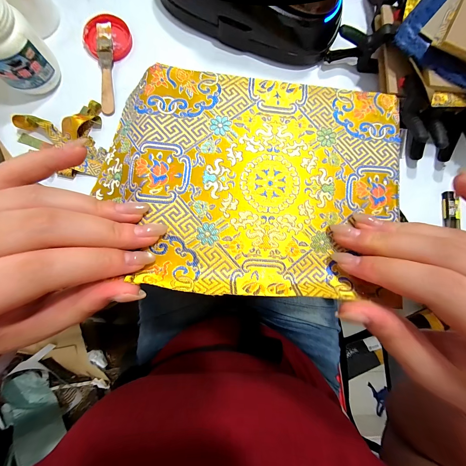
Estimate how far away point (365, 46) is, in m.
0.33
